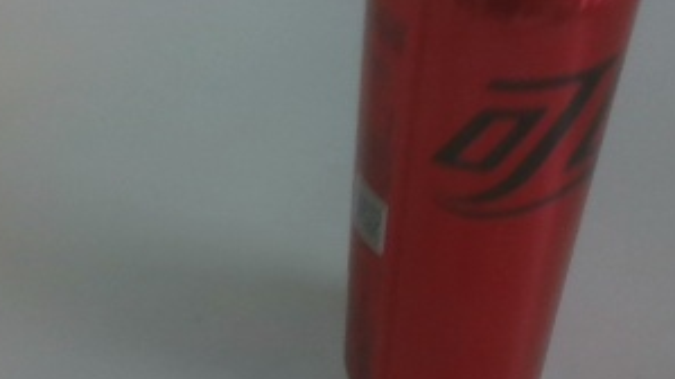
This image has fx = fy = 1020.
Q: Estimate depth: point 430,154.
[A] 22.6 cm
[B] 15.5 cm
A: A
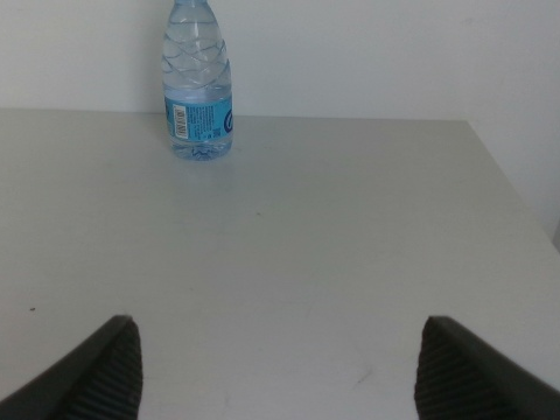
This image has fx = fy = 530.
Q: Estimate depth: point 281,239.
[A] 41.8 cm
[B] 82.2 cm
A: A
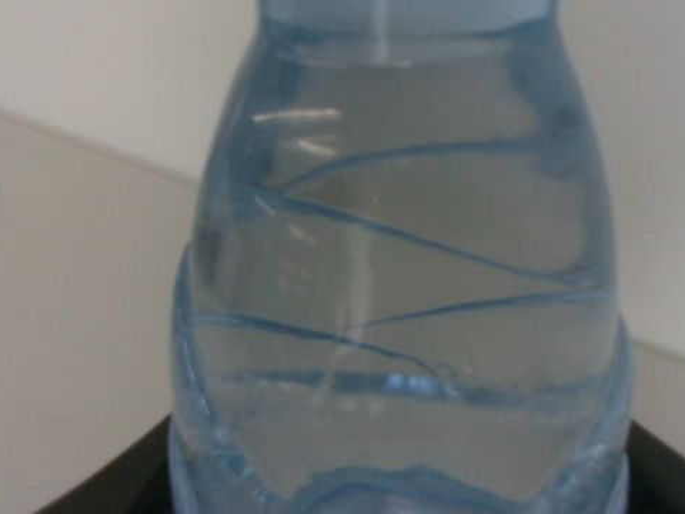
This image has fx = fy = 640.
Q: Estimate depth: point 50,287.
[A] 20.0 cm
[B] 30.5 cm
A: B
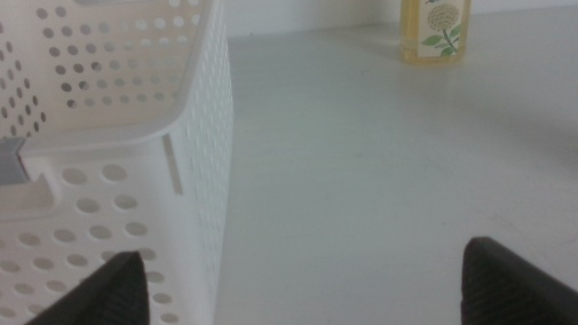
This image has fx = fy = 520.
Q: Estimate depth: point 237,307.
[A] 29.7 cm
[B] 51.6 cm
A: A
